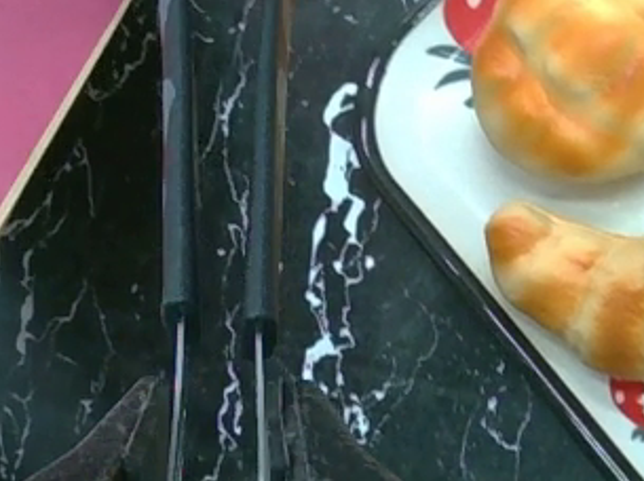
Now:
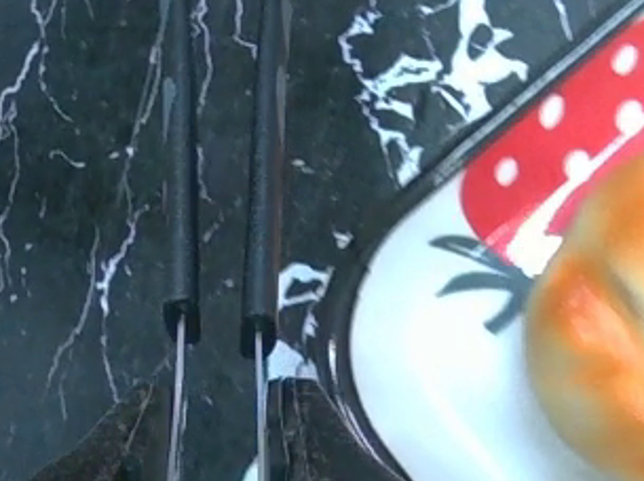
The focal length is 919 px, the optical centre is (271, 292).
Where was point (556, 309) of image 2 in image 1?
[482, 59]
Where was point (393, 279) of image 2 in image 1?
[404, 79]
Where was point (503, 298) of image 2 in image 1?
[475, 84]
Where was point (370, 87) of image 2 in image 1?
out of view
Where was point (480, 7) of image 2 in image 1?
out of view
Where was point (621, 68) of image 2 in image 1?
out of view
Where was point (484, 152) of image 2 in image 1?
out of view
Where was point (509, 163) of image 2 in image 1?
out of view
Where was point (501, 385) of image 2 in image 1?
[473, 140]
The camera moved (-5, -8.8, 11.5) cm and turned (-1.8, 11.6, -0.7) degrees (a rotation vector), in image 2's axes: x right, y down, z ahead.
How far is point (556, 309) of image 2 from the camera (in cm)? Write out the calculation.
Same point in image 1: (482, 59)
Lens distortion: small
Corrected for the turn = (482, 59) rotated by (1.8, -11.6, 0.7) degrees = (296, 36)
Parallax in y = 36 - 309 = -273 px
Pixels from centre = 36 - 292 = -256 px
Depth = (focal length * move down - pixels from centre * move ahead) / parallax = (919 * (-8.8) - (-256) * 11.5) / (-273) = (-8087.2 - (-2944)) / (-273) = -5143.2 / (-273) = 18.8 cm
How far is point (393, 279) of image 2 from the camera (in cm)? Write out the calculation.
Same point in image 1: (404, 79)
Lens distortion: small
Corrected for the turn = (404, 79) rotated by (1.8, -11.6, 0.7) degrees = (220, 51)
Parallax in y = 51 - 279 = -228 px
Pixels from centre = 51 - 292 = -241 px
Depth = (focal length * move down - pixels from centre * move ahead) / parallax = (919 * (-8.8) - (-241) * 11.5) / (-228) = (-8087.2 - (-2771.5)) / (-228) = -5315.7 / (-228) = 23.3 cm
